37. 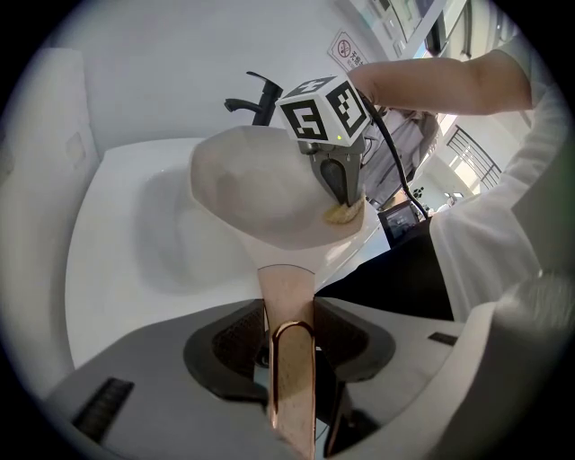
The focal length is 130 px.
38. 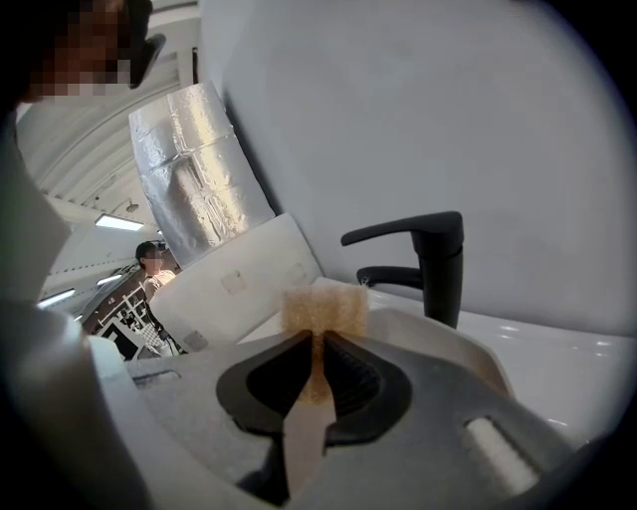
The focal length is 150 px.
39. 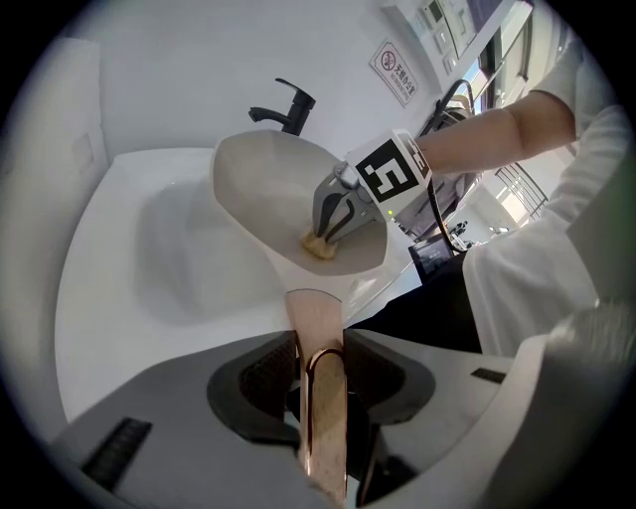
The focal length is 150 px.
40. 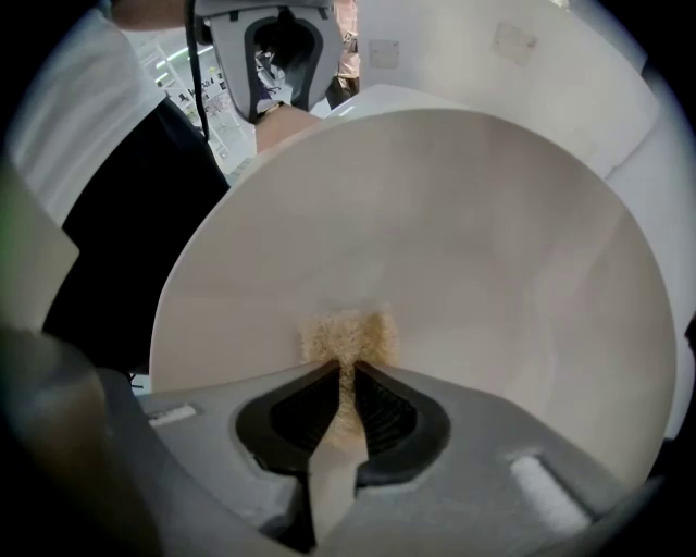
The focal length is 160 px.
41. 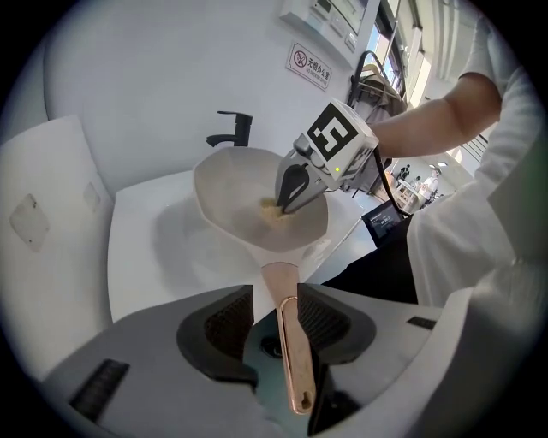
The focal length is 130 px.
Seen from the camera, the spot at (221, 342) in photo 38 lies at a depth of 35.8cm.
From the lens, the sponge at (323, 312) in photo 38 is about 11.4cm away.
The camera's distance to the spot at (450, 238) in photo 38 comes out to 9.4cm.
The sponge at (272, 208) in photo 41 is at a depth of 24.0cm.
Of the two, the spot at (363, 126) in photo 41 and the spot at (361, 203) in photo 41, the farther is the spot at (361, 203) in photo 41.
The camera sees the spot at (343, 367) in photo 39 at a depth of 9.0cm.
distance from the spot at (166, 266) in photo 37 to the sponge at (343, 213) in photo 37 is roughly 27.1cm
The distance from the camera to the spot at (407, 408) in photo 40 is 5.4cm.
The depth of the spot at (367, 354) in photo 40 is 11.1cm.
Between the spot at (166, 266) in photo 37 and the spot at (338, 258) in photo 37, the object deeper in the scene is the spot at (338, 258) in photo 37.
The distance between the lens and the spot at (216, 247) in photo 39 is 16.4cm.
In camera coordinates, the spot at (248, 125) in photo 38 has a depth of 38.8cm.
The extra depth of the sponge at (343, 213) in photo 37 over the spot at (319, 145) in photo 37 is 5.4cm.
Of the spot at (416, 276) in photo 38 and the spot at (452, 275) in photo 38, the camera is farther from the spot at (416, 276) in photo 38.
